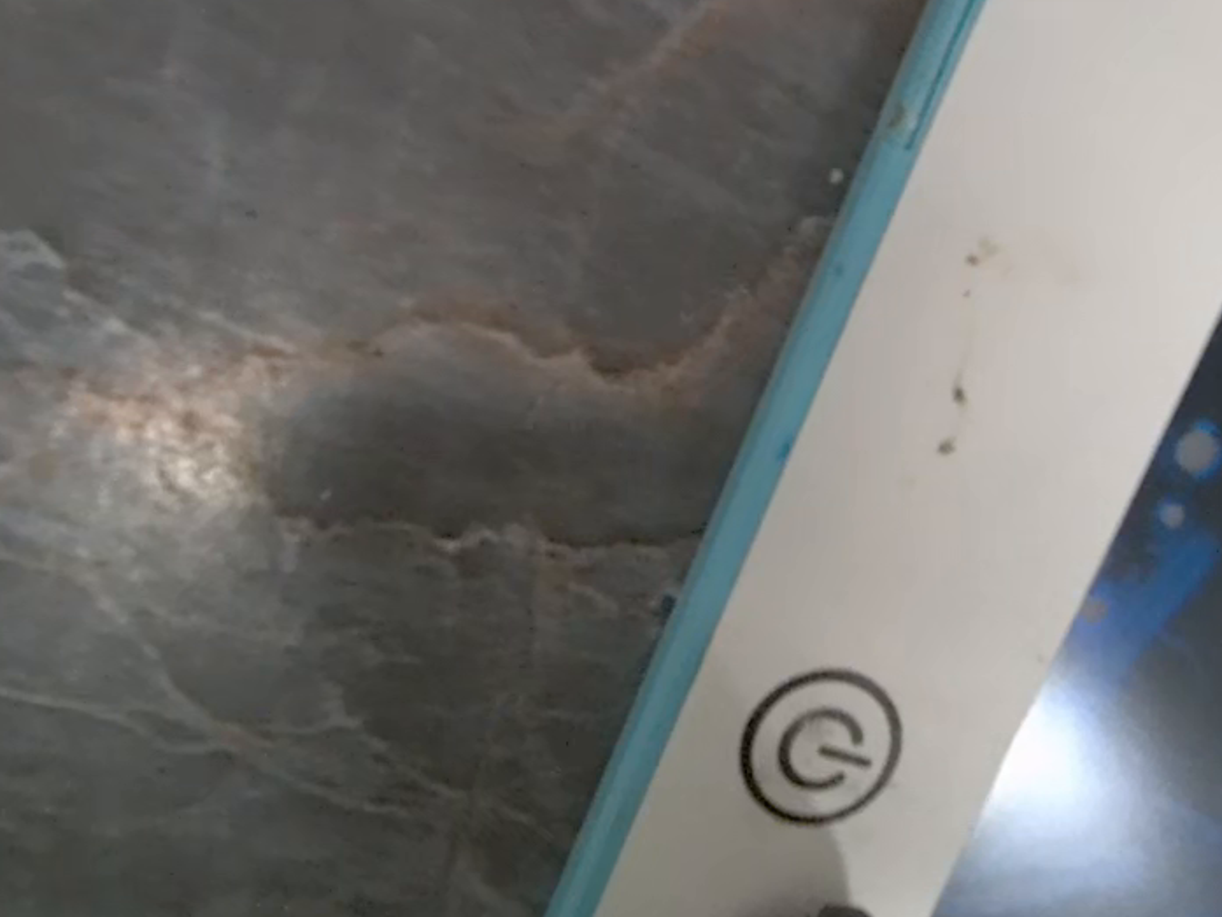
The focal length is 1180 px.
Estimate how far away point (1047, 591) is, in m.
0.095
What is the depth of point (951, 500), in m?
0.091
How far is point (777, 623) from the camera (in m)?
0.091
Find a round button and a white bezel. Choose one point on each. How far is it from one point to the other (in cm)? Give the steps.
Round button: at (823, 753), depth ≈ 9.4 cm
White bezel: at (1112, 148), depth ≈ 8.7 cm
Offset in the image plane ≈ 4.9 cm
Depth offset = 9.4 − 8.7 = 0.7 cm
Straight-line distance = √(offset in the image plane² + depth offset²) = √(4.9² + 0.7²) = 4.9 cm
